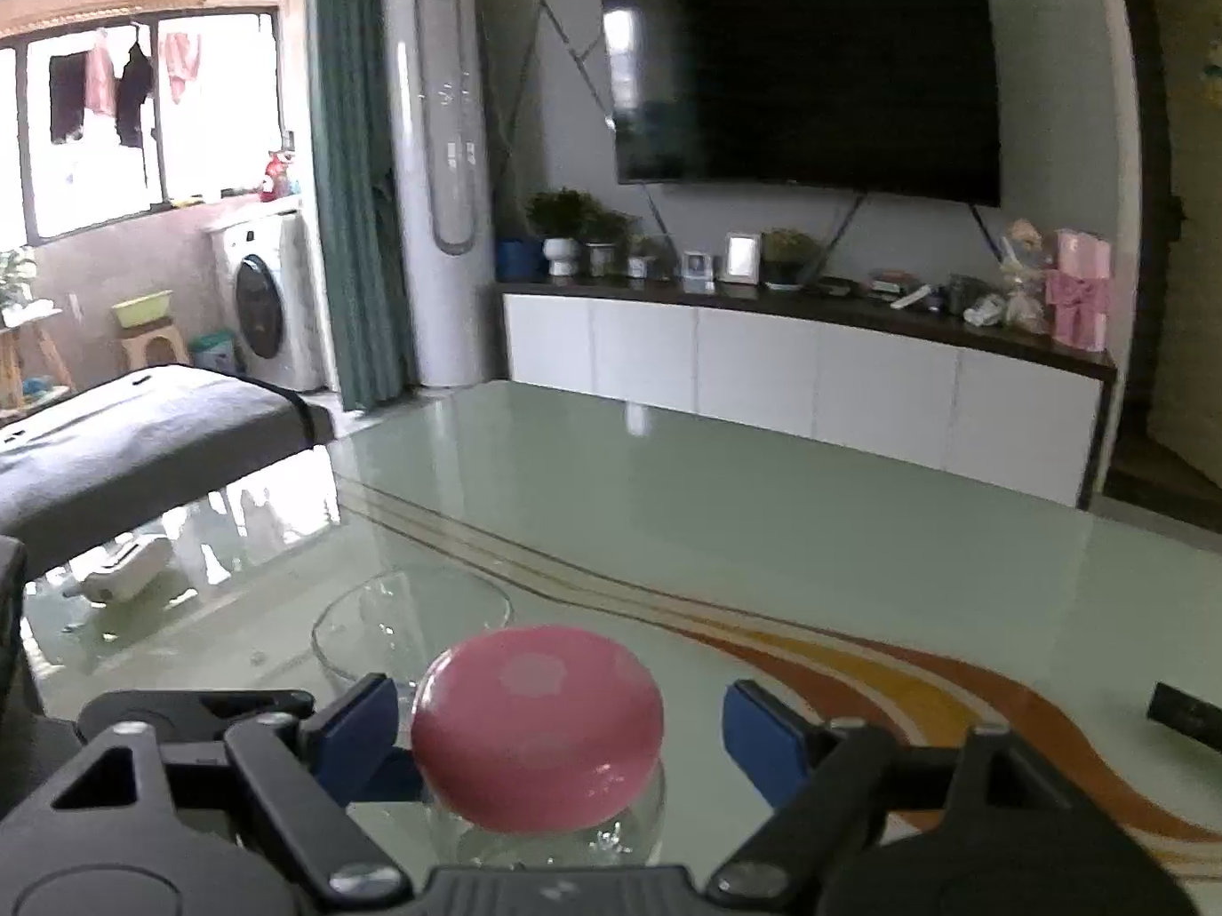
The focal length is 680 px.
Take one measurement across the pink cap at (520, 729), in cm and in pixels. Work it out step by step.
Real span ≈ 6.2 cm
Edge pixels: (411, 729), (662, 729)
Span in pixels = 662 − 411 = 251 px
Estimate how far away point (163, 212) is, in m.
2.96
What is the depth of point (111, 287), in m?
2.88
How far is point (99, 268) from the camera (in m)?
2.78
